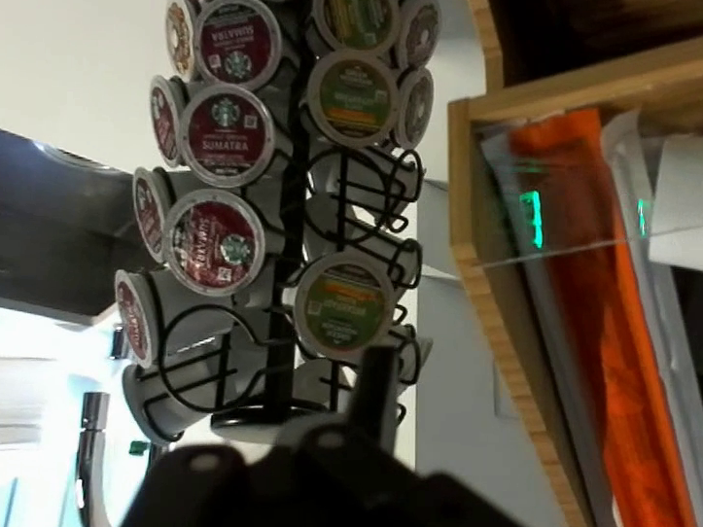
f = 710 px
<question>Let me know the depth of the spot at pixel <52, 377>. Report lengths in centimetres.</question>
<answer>I'd say 152.5 centimetres.</answer>
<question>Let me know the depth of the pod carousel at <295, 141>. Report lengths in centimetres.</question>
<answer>I'd say 38.7 centimetres.</answer>
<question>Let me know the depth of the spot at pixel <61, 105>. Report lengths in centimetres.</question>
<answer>I'd say 69.5 centimetres.</answer>
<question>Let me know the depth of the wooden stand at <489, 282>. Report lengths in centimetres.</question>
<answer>I'd say 21.1 centimetres.</answer>
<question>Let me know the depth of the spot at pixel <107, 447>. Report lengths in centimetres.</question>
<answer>I'd say 80.6 centimetres.</answer>
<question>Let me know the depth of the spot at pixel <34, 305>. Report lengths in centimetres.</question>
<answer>I'd say 134.3 centimetres.</answer>
